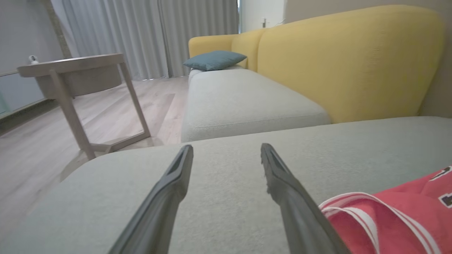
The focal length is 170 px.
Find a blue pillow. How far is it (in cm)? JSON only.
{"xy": [213, 60], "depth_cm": 158.3}
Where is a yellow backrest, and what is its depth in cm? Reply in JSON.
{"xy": [346, 60], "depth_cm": 58.8}
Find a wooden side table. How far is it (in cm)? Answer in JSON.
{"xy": [70, 66], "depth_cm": 68.7}
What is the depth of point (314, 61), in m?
0.756
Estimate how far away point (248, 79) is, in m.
1.084
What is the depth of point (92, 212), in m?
0.251
